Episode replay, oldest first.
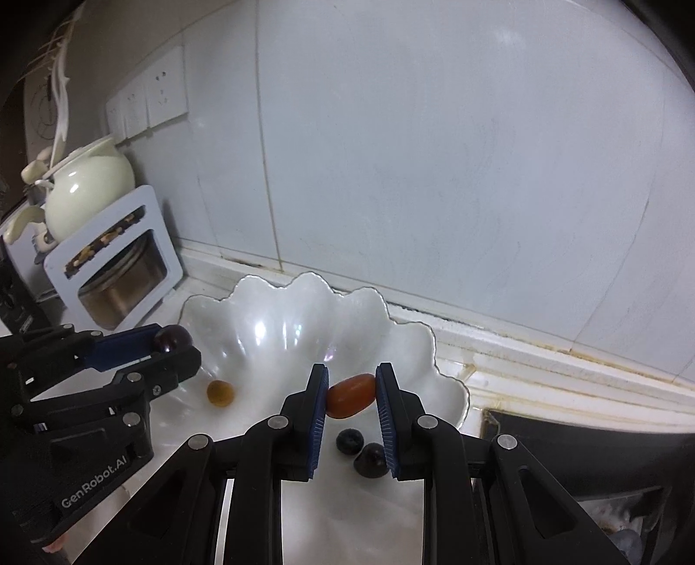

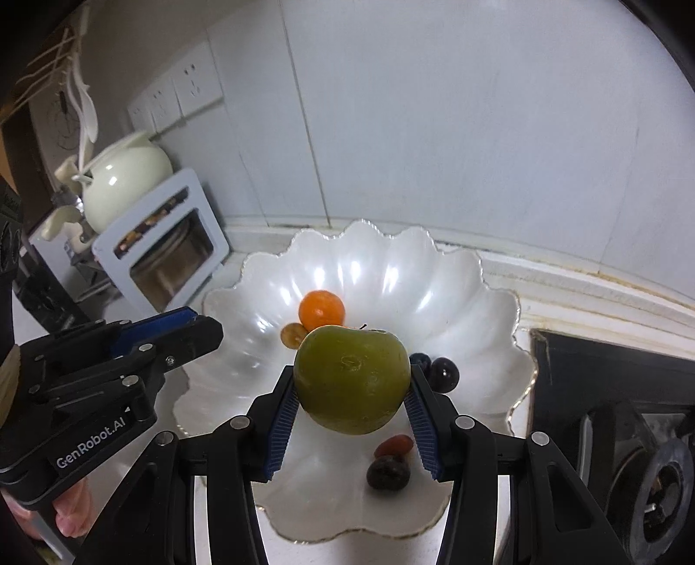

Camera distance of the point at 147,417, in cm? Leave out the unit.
6.2
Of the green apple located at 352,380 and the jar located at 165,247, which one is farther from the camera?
jar
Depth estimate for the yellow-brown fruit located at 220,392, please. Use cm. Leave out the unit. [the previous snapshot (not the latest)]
21.0
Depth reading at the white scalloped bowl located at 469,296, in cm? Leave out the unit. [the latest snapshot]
22.6
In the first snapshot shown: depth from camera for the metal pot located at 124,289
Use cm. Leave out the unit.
26.7
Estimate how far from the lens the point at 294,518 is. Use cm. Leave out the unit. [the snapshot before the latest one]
15.1
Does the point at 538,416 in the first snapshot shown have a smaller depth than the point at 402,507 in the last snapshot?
no
